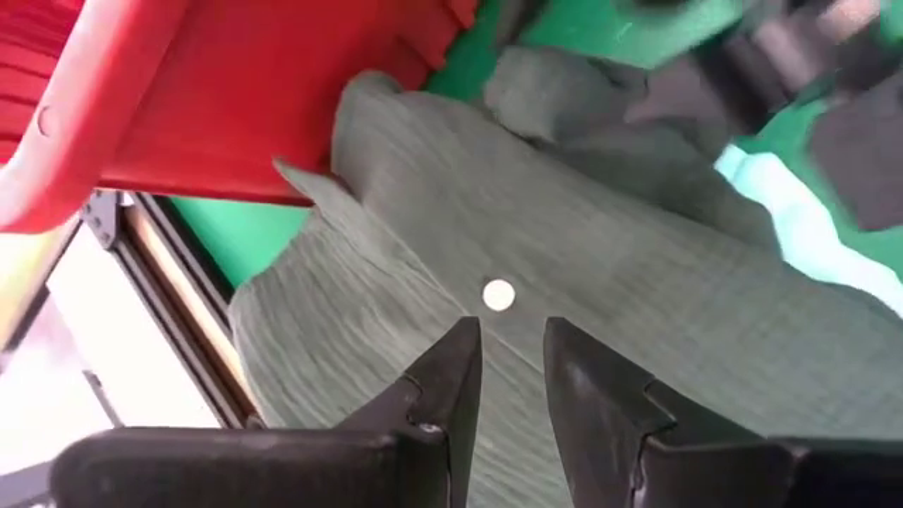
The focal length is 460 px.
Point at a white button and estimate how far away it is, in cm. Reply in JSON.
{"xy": [497, 295], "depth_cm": 16.9}
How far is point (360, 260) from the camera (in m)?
0.209
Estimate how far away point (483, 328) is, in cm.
17.1
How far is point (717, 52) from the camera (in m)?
0.124
